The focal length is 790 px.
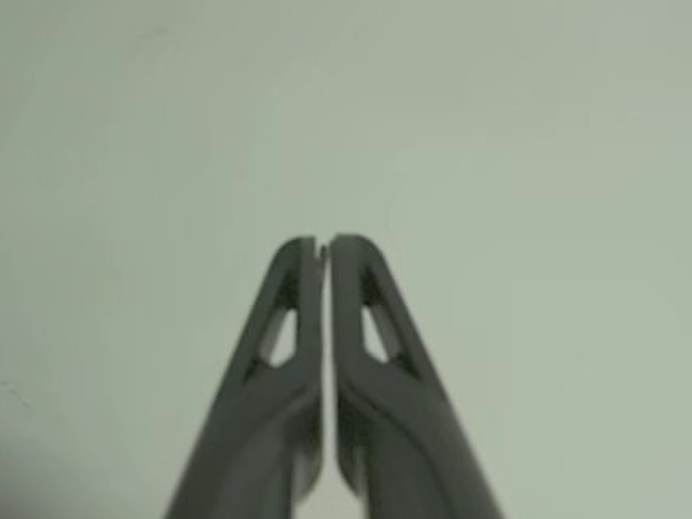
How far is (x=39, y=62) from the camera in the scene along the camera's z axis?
1.926 ft

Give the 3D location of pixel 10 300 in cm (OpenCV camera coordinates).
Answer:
(-30.4, 3.7, 70.8)

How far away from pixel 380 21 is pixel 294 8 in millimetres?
65

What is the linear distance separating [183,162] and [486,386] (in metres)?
0.36

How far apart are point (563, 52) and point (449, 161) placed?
0.12 metres

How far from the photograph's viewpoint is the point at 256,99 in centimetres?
60.9

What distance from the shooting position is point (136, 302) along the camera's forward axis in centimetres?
71.1

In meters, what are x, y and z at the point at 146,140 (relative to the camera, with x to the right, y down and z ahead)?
(-0.160, -0.096, 0.625)

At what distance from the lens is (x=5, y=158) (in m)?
0.63

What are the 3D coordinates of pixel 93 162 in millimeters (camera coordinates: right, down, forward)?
(-206, -79, 635)

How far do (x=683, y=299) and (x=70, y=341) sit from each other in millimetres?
559

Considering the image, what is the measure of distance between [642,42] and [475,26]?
12.8cm

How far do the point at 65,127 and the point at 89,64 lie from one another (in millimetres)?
59

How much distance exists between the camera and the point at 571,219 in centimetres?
67.8

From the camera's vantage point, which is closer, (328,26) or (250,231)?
(328,26)

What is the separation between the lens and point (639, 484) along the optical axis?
2.787 ft

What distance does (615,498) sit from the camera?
0.86 meters

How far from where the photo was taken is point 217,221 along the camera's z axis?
2.191 ft

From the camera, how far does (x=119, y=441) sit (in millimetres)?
805

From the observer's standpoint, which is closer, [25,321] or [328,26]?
[328,26]
